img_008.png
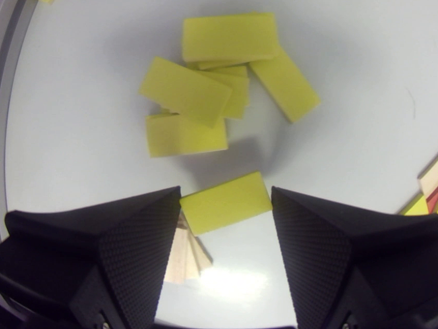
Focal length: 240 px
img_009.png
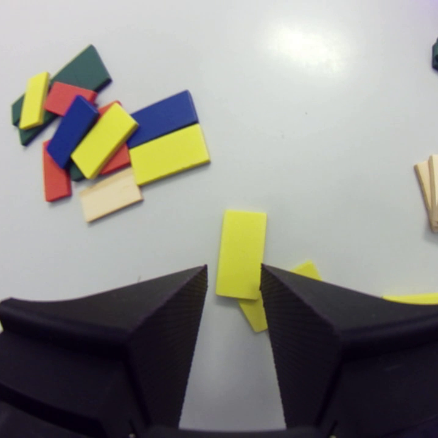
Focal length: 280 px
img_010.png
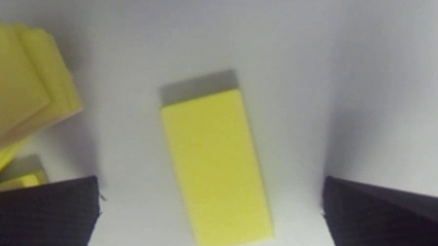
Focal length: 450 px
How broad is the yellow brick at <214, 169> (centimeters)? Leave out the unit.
2
